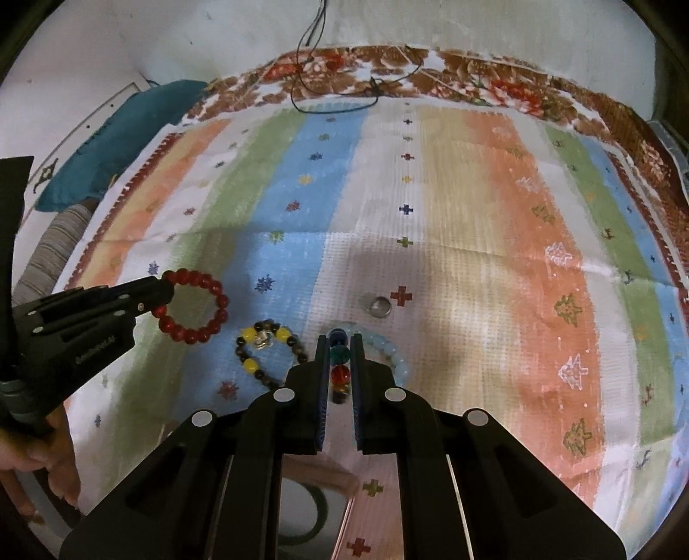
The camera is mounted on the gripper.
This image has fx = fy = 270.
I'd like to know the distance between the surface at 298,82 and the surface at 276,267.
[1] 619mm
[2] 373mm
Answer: 1
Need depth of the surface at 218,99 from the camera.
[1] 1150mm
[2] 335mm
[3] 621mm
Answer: 3
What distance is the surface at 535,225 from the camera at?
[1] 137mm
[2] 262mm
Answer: 2
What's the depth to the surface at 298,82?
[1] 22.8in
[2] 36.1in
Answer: 1
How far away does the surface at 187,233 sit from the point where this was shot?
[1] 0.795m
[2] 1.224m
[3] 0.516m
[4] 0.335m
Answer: 4
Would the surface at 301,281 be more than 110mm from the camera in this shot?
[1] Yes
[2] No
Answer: 1
